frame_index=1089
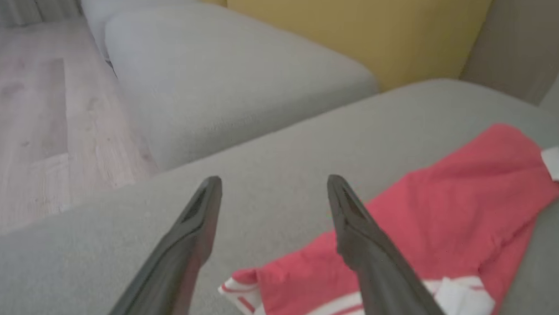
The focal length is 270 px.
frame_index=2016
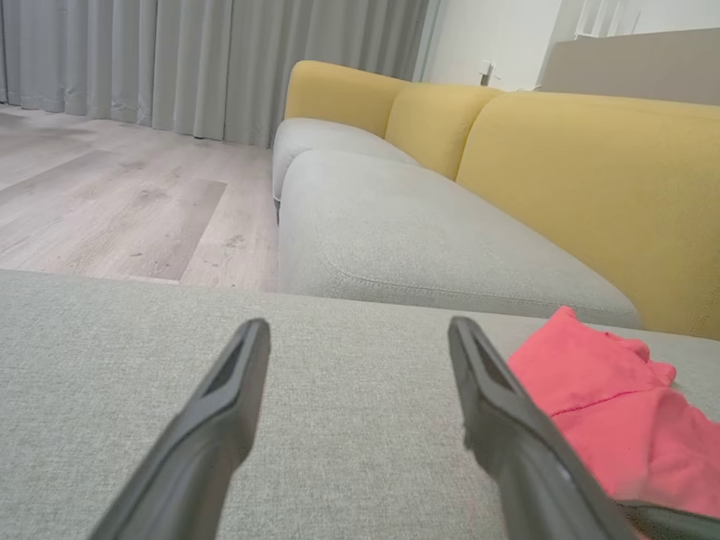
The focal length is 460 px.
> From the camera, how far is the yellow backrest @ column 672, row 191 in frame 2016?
About 30.6 in
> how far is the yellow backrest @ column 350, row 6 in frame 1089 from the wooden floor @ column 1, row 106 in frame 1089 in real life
About 61.3 in
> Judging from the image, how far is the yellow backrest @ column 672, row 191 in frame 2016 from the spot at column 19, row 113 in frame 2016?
About 134.7 in
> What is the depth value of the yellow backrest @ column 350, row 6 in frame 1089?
About 30.4 in
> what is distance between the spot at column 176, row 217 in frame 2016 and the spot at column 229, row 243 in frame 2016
About 11.0 in
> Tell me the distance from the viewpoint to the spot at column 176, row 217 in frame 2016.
About 64.8 in
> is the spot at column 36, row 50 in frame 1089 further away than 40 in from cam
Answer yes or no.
Yes
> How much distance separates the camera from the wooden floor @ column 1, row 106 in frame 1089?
About 46.6 in
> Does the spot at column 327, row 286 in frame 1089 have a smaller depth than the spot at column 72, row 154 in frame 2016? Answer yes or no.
Yes
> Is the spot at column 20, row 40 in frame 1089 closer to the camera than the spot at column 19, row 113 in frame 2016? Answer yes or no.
Yes
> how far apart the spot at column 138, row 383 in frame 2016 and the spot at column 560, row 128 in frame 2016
About 44.8 in
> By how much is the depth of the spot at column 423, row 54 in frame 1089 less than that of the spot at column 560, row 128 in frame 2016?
16.6 in
